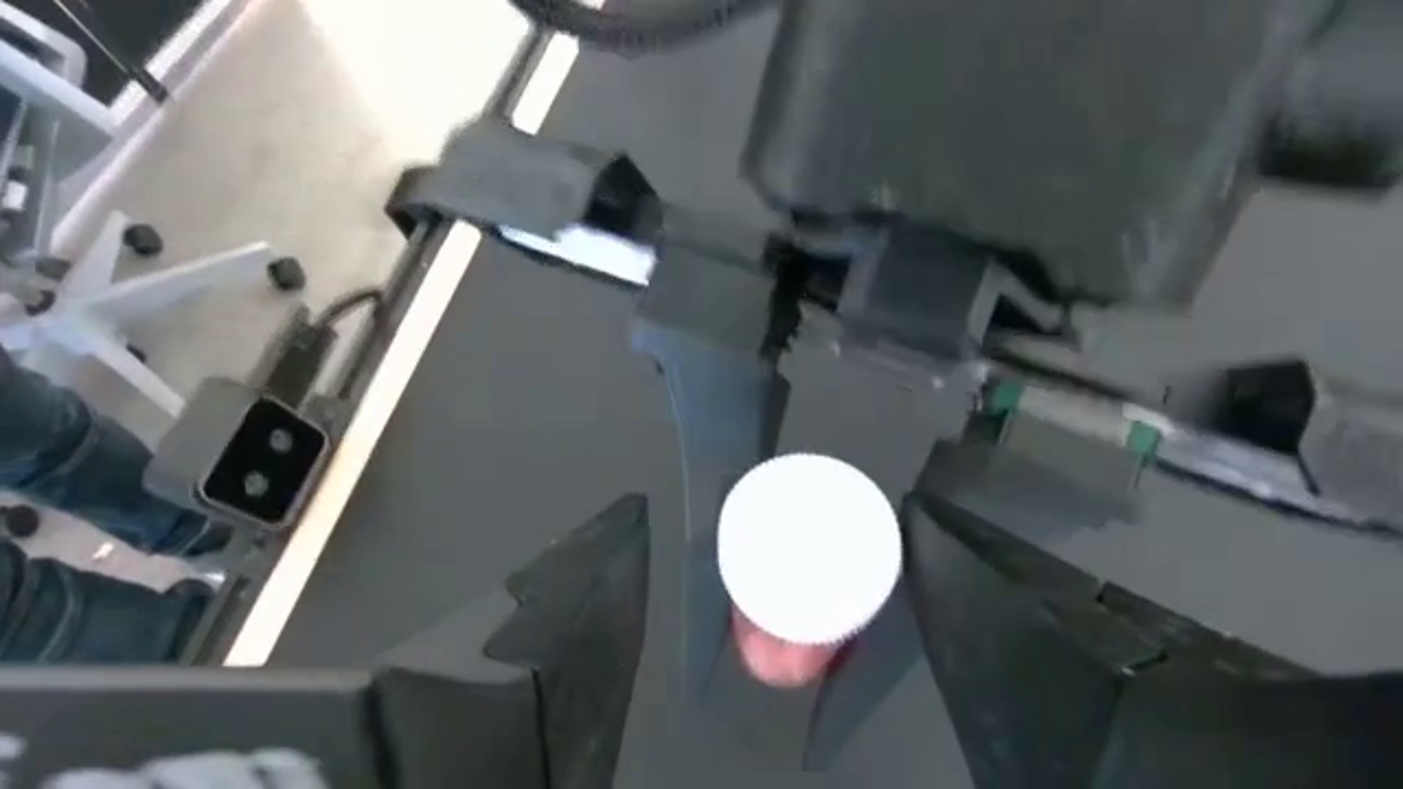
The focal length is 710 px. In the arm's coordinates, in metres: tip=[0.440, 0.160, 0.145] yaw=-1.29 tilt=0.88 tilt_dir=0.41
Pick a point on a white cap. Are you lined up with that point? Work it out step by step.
White cap: at (805, 529)
Where the gripper would land, going straight down: (773, 518)
Offset right in the picture: about 0.005 m
Offset up in the picture: about -0.002 m
Picture right, in the arm's axes = (cos(yaw), sin(yaw)) = (cos(-1.29), sin(-1.29)) = (0.277, -0.961)
Picture up, in the arm's axes = (-sin(yaw), cos(yaw)) = (0.961, 0.277)
Move = offset right * picture right + offset up * picture up = 0.005 * (0.277, -0.961) + (-0.002) * (0.961, 0.277) = (-0.001, -0.005) m
Target = tip + move = (0.440, 0.160) + (-0.001, -0.005) = (0.439, 0.155) m
Length of the move = sqrt((-0.001)^2 + (-0.005)^2) = 0.005 m
Lined up (within 0.02 m)? 0.005 < 0.02, so yes
